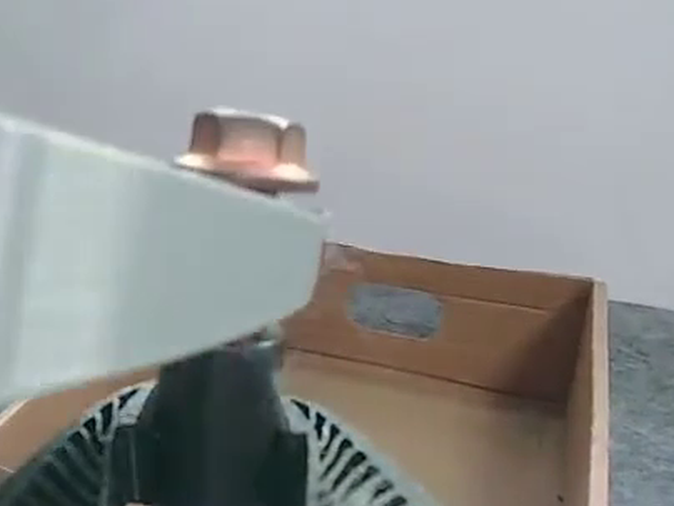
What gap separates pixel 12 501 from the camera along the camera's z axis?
91mm

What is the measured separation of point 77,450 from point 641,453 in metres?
0.283

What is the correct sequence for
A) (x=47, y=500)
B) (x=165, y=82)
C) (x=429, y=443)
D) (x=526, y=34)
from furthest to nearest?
(x=165, y=82) > (x=526, y=34) > (x=429, y=443) > (x=47, y=500)

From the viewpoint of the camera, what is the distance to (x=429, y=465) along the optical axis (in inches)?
12.35

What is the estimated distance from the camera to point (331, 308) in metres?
0.381

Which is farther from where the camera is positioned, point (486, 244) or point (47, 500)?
point (486, 244)

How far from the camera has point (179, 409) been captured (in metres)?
0.107

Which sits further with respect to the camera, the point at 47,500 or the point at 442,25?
the point at 442,25

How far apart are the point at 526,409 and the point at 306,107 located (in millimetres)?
224

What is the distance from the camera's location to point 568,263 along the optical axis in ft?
1.507

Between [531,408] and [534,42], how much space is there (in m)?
0.195

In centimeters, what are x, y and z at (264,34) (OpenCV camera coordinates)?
(-4.3, -13.0, 45.0)

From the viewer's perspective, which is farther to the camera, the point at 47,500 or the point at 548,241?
the point at 548,241

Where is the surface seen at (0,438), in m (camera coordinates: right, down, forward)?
(-0.110, 0.060, 0.241)

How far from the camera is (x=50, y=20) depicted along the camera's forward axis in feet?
1.590

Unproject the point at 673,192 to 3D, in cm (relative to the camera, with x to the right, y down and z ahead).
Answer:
(18.5, -3.3, 42.5)

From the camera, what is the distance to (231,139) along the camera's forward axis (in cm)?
9.6

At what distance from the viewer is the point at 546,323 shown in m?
0.348

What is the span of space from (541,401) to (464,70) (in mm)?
187

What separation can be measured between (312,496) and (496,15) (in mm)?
362

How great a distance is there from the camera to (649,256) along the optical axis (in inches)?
17.50

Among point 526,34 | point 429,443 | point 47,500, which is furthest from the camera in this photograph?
point 526,34

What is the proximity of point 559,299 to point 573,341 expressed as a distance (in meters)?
0.022
